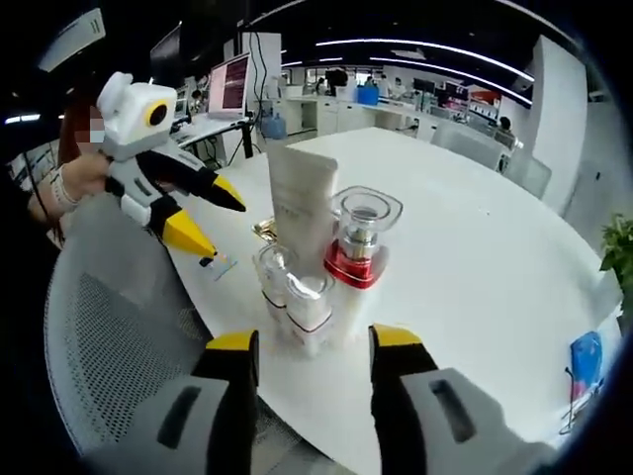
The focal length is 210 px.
Give the depth of the tall white tube at (302, 198) relative to the camera. [centimetres]
13.1 cm.
What's the depth of the spot at pixel (284, 165) in this frame (centimetres)?
13.0 cm.
does the camera sit more than 800 cm from the spot at pixel (408, 133)
No.
